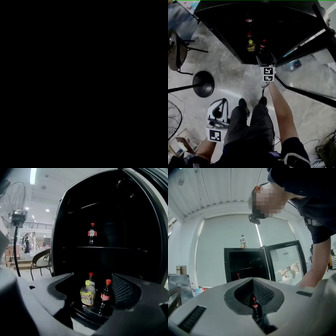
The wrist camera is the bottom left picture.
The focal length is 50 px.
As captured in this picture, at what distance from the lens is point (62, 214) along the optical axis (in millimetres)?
226

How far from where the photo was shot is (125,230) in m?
0.300

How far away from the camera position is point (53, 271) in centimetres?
22.2

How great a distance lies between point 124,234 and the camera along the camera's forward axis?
0.309 meters

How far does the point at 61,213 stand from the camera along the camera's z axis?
0.222 m

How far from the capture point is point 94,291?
281 mm

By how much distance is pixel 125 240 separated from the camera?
1.035ft

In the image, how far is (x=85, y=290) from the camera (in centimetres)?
27.9

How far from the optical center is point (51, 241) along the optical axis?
0.214 m
